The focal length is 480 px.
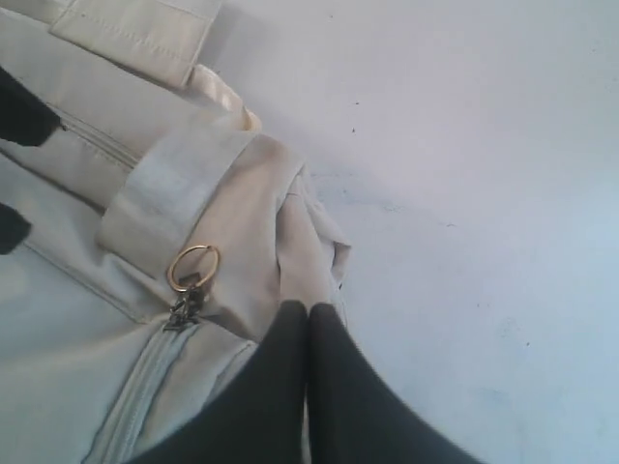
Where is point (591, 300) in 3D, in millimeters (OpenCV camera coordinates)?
(215, 68, 367)

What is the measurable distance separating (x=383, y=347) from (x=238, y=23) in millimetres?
273

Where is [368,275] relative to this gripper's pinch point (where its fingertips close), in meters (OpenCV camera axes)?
(0.046, 0.017, 0.241)

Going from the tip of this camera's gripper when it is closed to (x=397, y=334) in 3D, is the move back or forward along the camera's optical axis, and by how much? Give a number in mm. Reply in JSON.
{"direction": "forward", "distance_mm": 237}

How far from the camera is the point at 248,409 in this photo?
2.82 inches

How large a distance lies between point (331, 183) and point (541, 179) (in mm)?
164

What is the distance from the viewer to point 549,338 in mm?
362

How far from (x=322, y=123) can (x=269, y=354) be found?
0.299m

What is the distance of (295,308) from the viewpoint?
112 millimetres

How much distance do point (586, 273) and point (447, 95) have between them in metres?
0.174

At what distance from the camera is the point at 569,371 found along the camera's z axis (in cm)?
36.0

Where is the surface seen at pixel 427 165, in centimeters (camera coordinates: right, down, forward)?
(9.2, -3.5, 37.2)

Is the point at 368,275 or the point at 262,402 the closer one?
the point at 262,402

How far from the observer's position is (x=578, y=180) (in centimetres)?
37.6

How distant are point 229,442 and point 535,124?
0.383 metres

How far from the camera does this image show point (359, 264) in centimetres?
36.1

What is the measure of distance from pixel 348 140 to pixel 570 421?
0.267 m

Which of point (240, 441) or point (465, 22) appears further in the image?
point (465, 22)

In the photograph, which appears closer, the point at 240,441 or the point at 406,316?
the point at 240,441

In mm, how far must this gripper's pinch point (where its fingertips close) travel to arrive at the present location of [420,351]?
261

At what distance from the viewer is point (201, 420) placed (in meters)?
0.068

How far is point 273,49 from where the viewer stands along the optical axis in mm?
376

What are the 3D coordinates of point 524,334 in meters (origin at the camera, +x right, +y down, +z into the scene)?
(0.163, 0.093, 0.362)

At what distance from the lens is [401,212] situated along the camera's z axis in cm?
36.7

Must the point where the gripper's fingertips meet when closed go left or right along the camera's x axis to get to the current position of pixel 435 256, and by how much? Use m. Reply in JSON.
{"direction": "right", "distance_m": 0.098}
